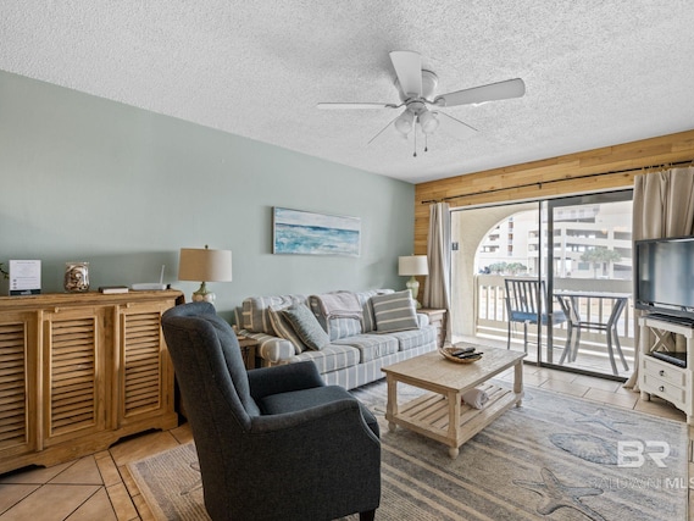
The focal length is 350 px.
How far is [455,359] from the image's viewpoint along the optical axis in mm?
2627

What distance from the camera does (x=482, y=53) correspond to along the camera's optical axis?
207 cm

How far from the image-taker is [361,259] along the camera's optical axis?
4.76 meters

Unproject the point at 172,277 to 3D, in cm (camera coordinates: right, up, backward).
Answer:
(-154, -15, -309)

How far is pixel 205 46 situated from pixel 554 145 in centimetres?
344

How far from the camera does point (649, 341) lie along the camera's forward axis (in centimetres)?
324

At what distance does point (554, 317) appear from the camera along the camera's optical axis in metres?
4.17

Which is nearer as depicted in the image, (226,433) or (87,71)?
(226,433)

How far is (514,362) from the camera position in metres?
2.75

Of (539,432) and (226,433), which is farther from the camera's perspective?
(539,432)

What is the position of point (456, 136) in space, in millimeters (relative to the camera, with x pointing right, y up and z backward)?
(1072, 1215, -3397)

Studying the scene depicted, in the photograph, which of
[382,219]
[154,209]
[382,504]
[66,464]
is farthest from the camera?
[382,219]

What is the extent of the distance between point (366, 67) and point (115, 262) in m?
2.40

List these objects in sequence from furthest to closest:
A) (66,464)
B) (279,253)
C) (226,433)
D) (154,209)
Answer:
1. (279,253)
2. (154,209)
3. (66,464)
4. (226,433)

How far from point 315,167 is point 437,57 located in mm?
2261

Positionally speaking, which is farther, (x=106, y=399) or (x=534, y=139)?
(x=534, y=139)

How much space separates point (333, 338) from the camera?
141 inches

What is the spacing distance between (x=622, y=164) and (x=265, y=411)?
13.6ft

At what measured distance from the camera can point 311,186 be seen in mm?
4135

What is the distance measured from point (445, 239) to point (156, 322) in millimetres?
3862

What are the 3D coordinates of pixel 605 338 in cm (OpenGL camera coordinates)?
(295, -89, -396)

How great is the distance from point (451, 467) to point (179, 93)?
10.4ft

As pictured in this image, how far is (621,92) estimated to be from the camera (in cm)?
251
